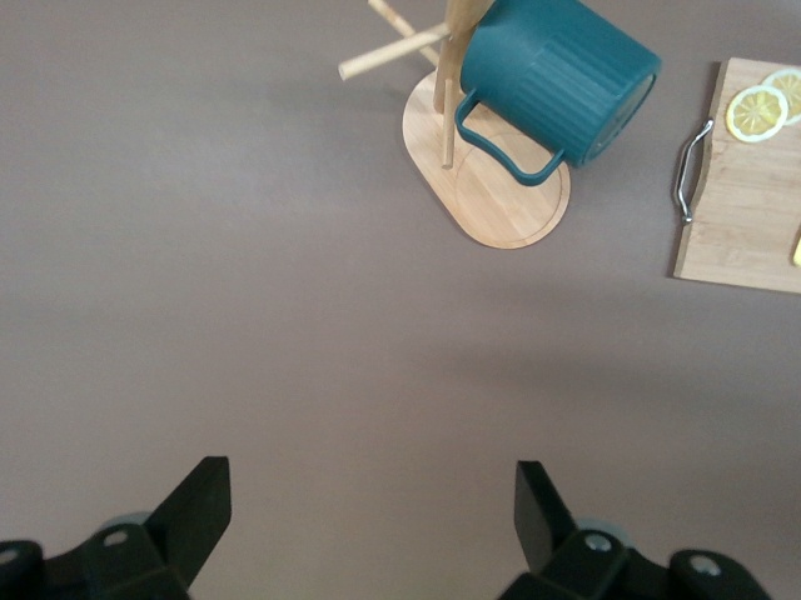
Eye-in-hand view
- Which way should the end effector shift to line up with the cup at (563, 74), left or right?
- right
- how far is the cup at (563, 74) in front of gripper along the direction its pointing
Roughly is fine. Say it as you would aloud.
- one hundred thirty-two millimetres
